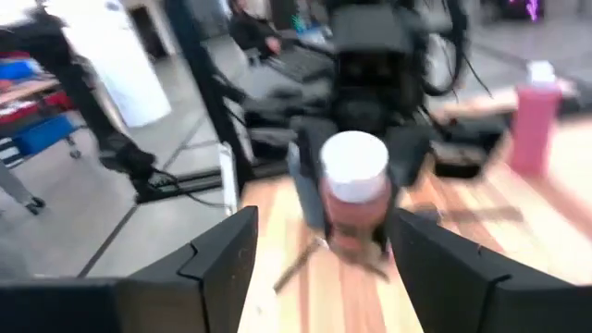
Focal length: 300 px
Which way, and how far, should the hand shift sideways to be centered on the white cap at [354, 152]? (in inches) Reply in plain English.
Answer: The sideways correction needed to align the end effector with the white cap at [354, 152] is 0.6 in right.
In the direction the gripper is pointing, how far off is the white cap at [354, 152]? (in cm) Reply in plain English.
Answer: In the pointing direction, the distance still to close between the jaws and the white cap at [354, 152] is 3.2 cm.
